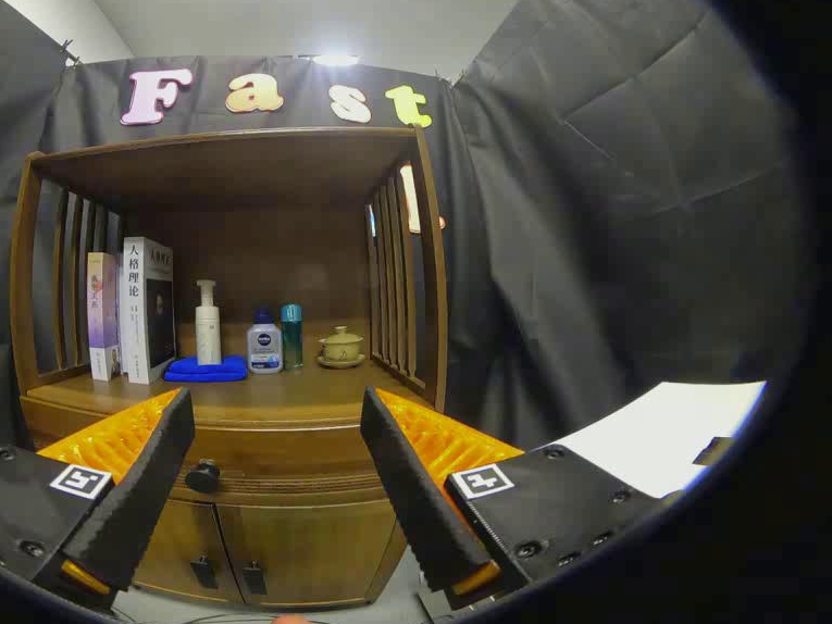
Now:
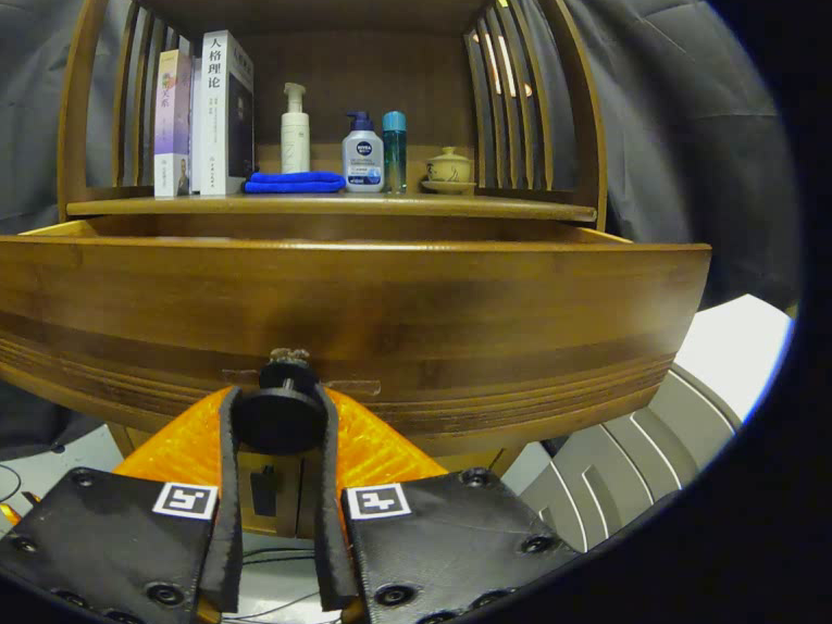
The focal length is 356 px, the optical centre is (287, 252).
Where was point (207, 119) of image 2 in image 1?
[130, 320]
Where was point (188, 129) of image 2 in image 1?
[116, 325]
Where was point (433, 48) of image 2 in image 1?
[338, 217]
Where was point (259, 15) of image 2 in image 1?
[177, 201]
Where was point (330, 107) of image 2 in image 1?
[243, 283]
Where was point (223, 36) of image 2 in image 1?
[140, 243]
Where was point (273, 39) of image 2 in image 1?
[192, 217]
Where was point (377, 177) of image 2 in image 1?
[276, 362]
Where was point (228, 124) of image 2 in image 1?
[148, 323]
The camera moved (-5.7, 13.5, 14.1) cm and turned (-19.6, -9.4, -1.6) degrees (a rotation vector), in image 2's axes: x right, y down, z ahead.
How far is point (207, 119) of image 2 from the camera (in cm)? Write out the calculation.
In image 1: (130, 320)
Lens distortion: too large to triangulate
Estimated depth ≈ 44.2 cm
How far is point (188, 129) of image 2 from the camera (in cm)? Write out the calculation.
In image 1: (116, 325)
Lens distortion: too large to triangulate
Estimated depth ≈ 47.7 cm
